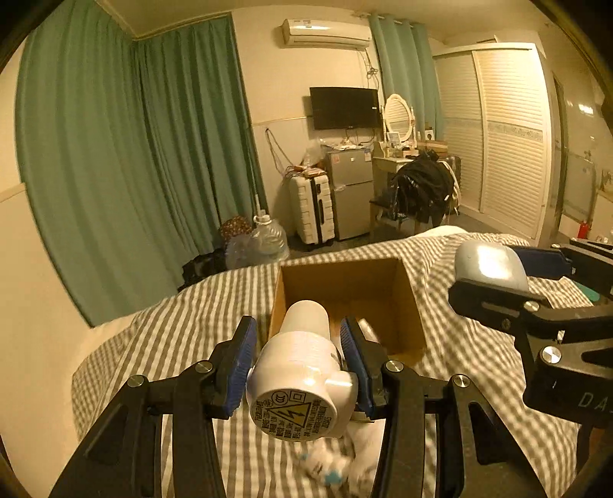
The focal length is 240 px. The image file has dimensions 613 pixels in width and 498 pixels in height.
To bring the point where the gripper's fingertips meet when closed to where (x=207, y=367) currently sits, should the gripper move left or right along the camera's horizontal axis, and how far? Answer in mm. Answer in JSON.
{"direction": "left", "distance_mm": 33}

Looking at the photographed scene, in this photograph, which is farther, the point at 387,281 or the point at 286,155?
the point at 286,155

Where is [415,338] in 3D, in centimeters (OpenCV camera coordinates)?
(17.5, 11.2, 30.7)

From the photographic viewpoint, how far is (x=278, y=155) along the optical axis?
2024 mm

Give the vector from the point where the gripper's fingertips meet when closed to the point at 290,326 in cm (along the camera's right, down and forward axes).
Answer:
(-0.3, 0.1, 0.0)

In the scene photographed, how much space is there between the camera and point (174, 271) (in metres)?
1.764

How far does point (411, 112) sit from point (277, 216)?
191.4 cm

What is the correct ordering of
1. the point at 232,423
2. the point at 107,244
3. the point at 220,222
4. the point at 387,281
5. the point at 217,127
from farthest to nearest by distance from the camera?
1. the point at 220,222
2. the point at 217,127
3. the point at 107,244
4. the point at 387,281
5. the point at 232,423

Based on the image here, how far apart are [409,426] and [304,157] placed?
2227 mm

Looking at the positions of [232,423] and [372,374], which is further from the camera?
[232,423]

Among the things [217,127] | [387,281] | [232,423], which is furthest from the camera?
[217,127]

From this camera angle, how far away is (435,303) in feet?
1.330

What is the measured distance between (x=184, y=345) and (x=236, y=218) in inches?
78.86

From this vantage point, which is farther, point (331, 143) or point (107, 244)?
point (331, 143)

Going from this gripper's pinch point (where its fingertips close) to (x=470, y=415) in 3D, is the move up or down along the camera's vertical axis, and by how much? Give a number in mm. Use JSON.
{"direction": "down", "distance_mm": 17}

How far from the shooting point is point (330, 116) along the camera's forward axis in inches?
75.04

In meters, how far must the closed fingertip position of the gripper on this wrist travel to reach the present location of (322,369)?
0.049

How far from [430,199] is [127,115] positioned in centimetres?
216.9

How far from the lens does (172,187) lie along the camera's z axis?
1874 mm

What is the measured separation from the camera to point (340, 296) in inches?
18.19

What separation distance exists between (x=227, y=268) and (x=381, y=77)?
2517 mm

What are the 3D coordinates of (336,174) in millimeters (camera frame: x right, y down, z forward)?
(325, -735, 1840)

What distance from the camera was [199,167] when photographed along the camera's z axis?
6.342 ft

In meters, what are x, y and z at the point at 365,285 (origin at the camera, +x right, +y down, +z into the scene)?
(0.131, 0.044, 0.438)

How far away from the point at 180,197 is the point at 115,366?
1.931m

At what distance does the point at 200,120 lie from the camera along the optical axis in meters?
1.738

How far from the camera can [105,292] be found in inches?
31.59
